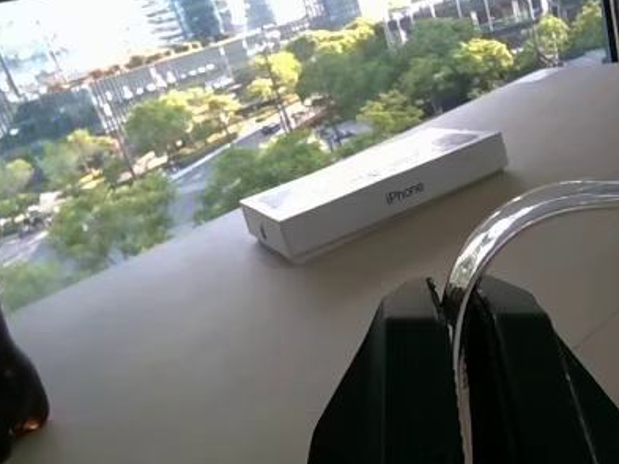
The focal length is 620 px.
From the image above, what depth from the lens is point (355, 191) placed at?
40.6cm

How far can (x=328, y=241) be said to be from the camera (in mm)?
408

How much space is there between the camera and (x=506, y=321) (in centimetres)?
7.5

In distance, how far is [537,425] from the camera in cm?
6.1

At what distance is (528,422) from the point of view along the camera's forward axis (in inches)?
2.41

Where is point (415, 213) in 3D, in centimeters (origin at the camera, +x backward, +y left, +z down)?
(-41.1, -7.1, -1.3)

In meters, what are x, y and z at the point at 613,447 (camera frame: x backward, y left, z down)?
(-0.059, -0.031, 0.022)

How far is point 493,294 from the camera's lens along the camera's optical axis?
0.273 feet

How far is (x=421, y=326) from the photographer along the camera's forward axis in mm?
74

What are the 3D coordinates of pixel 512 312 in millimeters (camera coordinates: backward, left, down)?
(-76, -26, 10)

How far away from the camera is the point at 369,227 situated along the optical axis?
0.408m

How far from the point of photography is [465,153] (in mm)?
423
